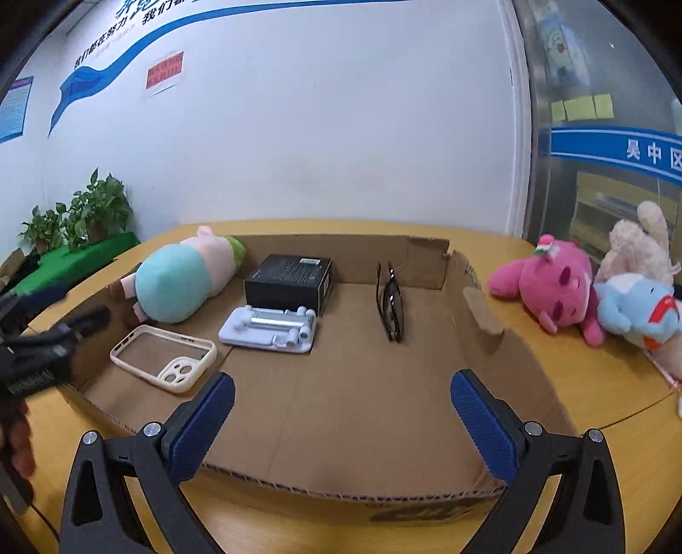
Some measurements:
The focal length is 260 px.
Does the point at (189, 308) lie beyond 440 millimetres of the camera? nope
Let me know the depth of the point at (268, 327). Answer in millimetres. 269 millimetres
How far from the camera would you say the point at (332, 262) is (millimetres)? 392 millimetres
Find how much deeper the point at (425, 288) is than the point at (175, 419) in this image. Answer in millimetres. 321 millimetres
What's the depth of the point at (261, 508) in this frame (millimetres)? 117 millimetres
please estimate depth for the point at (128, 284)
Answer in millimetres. 241 millimetres
